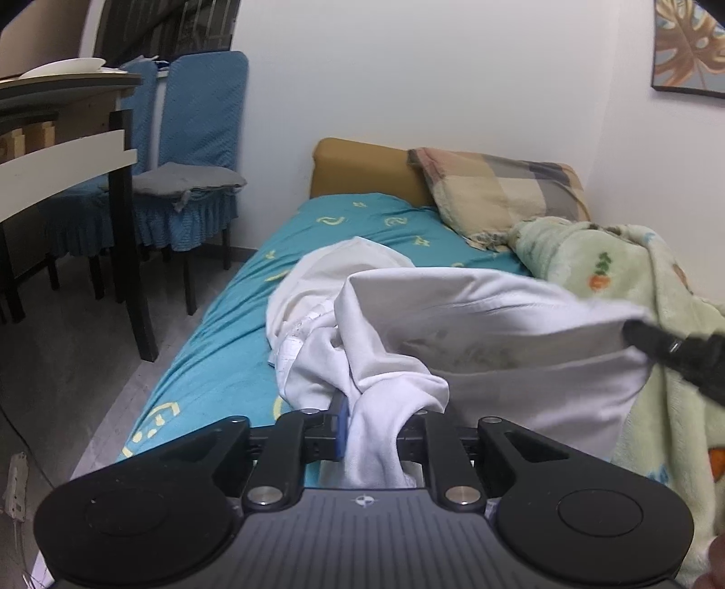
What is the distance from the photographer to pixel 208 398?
0.32m

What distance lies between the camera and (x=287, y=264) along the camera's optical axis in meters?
0.59

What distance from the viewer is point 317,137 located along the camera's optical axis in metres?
1.15

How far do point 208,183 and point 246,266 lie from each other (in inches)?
21.59

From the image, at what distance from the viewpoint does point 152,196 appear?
2.687ft

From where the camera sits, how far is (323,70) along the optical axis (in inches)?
39.86

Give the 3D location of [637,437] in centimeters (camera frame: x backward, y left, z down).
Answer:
(-29.6, -33.6, 15.3)

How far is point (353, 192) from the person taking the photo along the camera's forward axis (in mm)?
1106

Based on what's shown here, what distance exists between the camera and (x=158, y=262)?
1.32 m

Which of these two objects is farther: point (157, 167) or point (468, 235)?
point (157, 167)

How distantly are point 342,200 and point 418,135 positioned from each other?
1.436 feet

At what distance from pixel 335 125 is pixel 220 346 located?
3.459ft

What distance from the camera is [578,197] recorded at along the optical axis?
1021 millimetres

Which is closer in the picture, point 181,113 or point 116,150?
point 116,150

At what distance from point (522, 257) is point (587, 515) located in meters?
0.88

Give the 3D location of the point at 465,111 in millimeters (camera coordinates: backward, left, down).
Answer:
(-1066, -371, -764)

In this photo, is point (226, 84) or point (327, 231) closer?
point (327, 231)

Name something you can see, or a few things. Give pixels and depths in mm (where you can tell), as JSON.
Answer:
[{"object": "pale green fleece blanket", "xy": [657, 272]}, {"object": "desk", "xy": [59, 150]}, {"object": "plaid pillow", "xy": [499, 190], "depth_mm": 963}, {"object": "teal bedsheet", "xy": [236, 326], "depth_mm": 418}, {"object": "blue-covered chair", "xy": [200, 150], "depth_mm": 1109}, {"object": "white garment", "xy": [476, 317]}]
